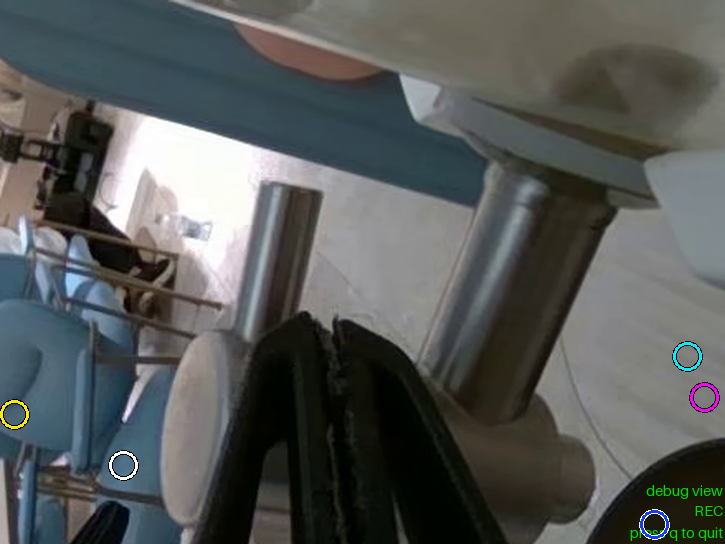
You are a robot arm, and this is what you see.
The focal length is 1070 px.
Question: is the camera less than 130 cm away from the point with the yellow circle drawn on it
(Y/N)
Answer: N.

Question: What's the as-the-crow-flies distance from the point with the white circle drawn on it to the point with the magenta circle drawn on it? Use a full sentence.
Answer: Measured in 3D, the distance from the point with the white circle drawn on it to the point with the magenta circle drawn on it is 243.2 cm.

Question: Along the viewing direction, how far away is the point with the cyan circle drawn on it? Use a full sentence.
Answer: The point with the cyan circle drawn on it appears at a camera distance of 39.6 cm.

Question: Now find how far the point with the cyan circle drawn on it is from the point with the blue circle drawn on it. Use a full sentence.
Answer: The point with the blue circle drawn on it and the point with the cyan circle drawn on it are 16.2 cm apart.

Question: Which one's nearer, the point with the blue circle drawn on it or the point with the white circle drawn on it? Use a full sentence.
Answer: Looking at the point with the blue circle drawn on it and the point with the white circle drawn on it, the camera sits closer to the point with the blue circle drawn on it.

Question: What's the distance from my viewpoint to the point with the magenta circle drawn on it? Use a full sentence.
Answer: The z-distance from the camera to the point with the magenta circle drawn on it is 38.6 cm.

